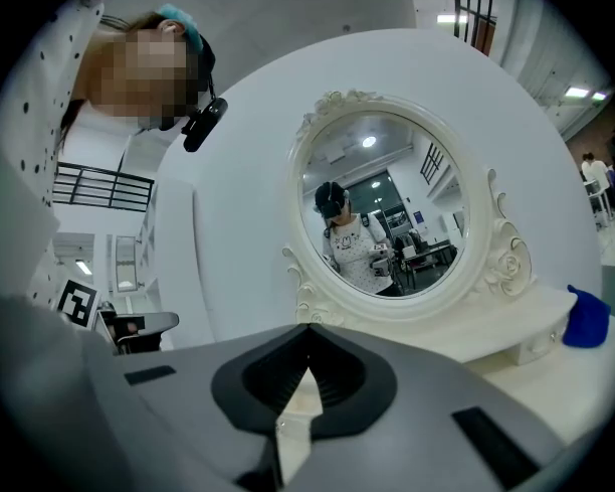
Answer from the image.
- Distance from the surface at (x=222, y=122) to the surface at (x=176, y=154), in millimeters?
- Roughly 1123 mm.
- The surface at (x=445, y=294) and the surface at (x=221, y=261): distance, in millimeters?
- Close to 854 mm.
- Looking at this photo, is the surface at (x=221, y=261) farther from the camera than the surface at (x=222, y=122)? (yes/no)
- No.
